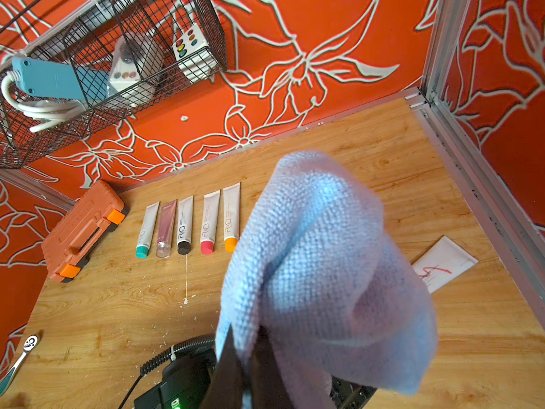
Q: farther from camera: the light blue cloth at pixel x=316, y=264 or pixel x=458, y=239?
A: pixel x=458, y=239
Q: farther from camera: pixel x=229, y=144 or pixel x=134, y=361?
A: pixel x=229, y=144
Q: farther from camera: pixel x=500, y=388 or pixel x=355, y=116?
A: pixel x=355, y=116
Q: farther from camera: pixel x=426, y=363 or pixel x=483, y=381?
A: pixel x=483, y=381
